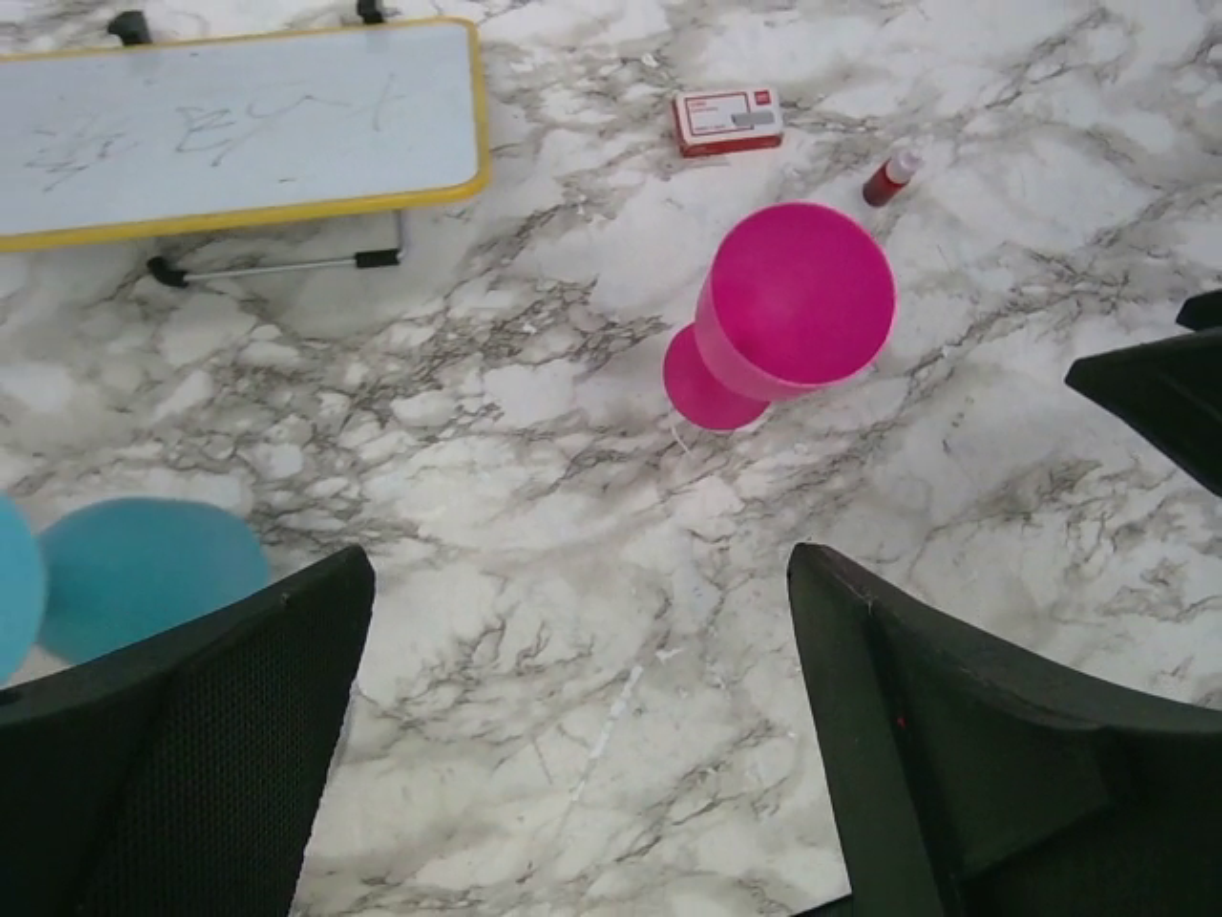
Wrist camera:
i wonder if the small red-and-white box at (718, 123) is wider than 0.1 meters
Return a boolean.
Answer:
false
From where this photo was taken, how far away is the small red-and-white box at (718, 123), in m?
Answer:
0.490
What's the span of the small red-and-white box at (718, 123) along its longest direction, in m?
Answer:
0.071
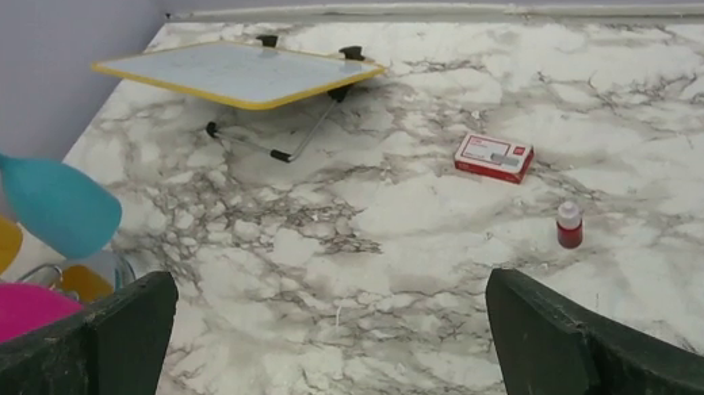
From where this photo was taken, how far away is the small red-and-white box at (489, 157), in m?
Answer:
0.522
